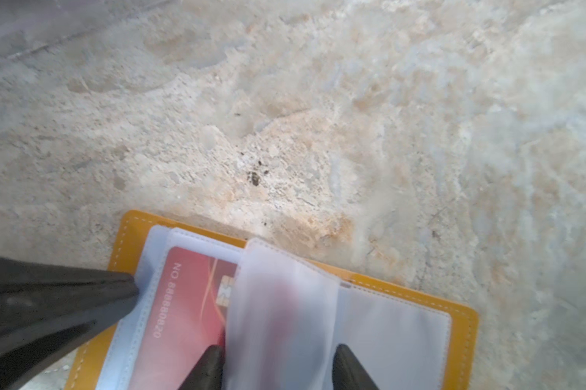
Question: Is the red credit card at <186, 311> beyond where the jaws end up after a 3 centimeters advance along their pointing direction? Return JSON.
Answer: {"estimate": false}

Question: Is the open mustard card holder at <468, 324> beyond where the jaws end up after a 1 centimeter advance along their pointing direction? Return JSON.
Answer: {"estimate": true}

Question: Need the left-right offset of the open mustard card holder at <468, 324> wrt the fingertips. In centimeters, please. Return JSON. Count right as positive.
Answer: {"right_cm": 9.1}

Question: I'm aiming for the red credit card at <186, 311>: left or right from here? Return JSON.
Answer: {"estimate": "left"}

